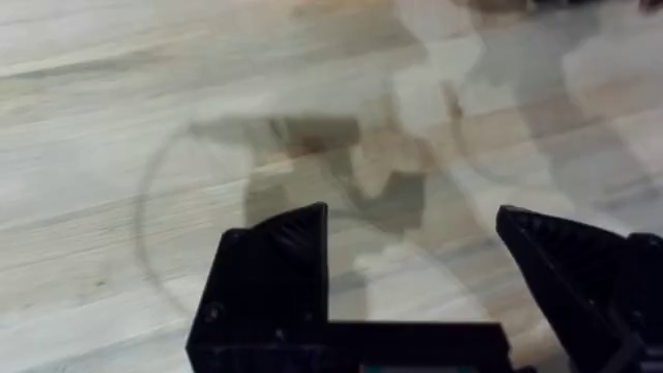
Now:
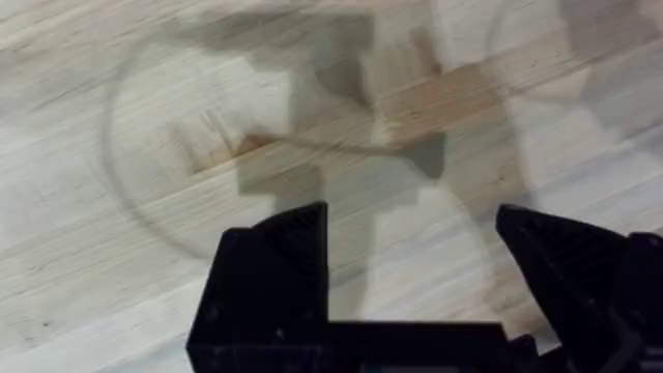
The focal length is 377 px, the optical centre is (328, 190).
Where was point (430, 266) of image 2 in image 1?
[423, 288]
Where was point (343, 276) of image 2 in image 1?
[343, 283]
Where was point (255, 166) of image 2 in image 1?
[286, 174]
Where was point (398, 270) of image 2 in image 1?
[395, 287]
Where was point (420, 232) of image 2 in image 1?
[417, 254]
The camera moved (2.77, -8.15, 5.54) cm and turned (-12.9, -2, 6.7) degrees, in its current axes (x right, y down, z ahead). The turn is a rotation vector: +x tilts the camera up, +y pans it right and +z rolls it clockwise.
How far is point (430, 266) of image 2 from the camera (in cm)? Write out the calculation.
Same point in image 1: (423, 288)
Lens distortion: small
Without the rotation = (423, 288) rotated by (12.9, 2, -6.7) degrees = (440, 190)
Shift in y = 190 - 266 = -76 px
Pixels from centre = 190 - 190 = 0 px
Depth = (focal length · move down - pixels from centre · move ahead) / shift = (377 · (-8.15) - 0 · 5.54) / (-76) = (-3072.55 - 0) / (-76) = -3072.55 / (-76) = 40.4 cm
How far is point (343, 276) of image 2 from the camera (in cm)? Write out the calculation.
Same point in image 1: (343, 283)
Lens distortion: small
Without the rotation = (343, 283) rotated by (12.9, 2, -6.7) degrees = (361, 194)
Shift in y = 194 - 276 = -82 px
Pixels from centre = 194 - 190 = 4 px
Depth = (focal length · move down - pixels from centre · move ahead) / shift = (377 · (-8.15) - 4 · 5.54) / (-82) = (-3072.55 - 22.16) / (-82) = -3094.71 / (-82) = 37.7 cm
